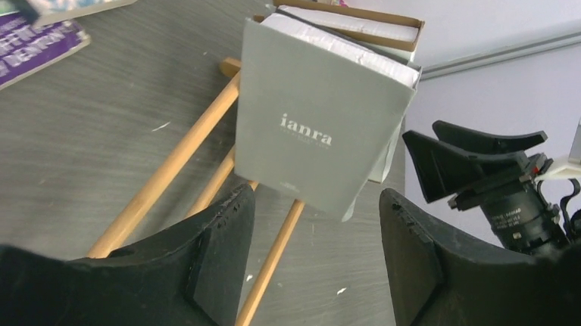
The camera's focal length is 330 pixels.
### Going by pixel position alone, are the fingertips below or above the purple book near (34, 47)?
below

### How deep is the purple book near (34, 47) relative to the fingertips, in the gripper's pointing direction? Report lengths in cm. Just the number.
17.0

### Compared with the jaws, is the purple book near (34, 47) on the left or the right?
left

